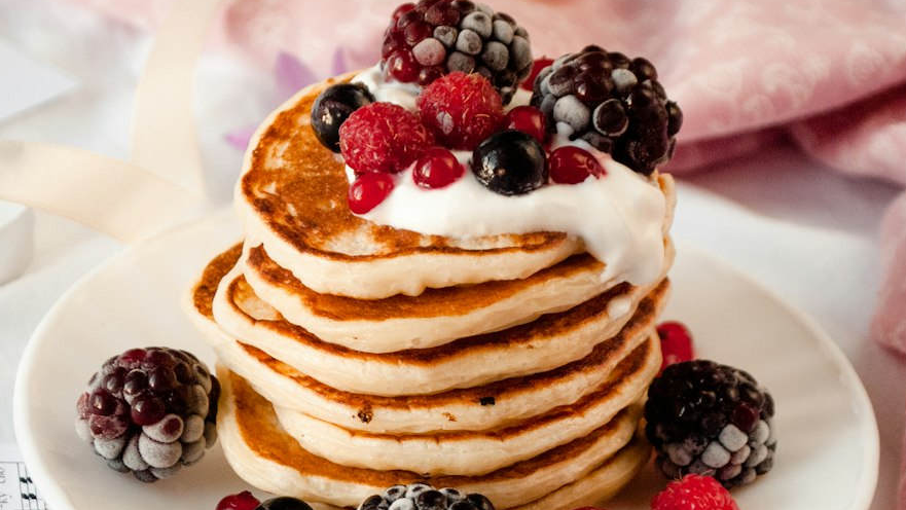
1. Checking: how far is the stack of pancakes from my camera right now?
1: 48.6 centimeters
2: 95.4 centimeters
1
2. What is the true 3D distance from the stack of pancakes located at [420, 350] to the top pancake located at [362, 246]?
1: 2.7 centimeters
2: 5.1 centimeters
1
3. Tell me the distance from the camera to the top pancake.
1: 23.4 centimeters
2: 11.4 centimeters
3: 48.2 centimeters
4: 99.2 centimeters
3
